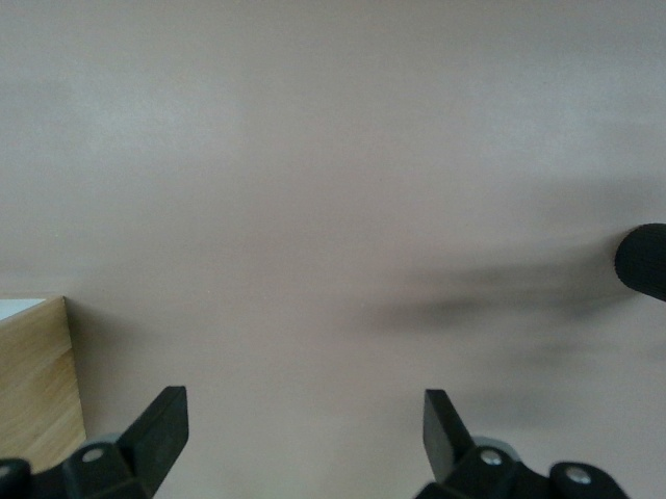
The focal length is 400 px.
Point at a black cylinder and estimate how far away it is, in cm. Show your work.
Pixel: (645, 261)
Edge pixels: (639, 226), (639, 291)
Size in the image = 291 - 226 = 65 px
Actual size ≈ 8.8 cm
Distance from the camera = focal length · actual size / size in the image = 400 · 8.8 / 65 = 54.2 cm
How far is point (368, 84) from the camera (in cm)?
49.5
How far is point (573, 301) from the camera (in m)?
0.560
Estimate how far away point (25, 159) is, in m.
0.501
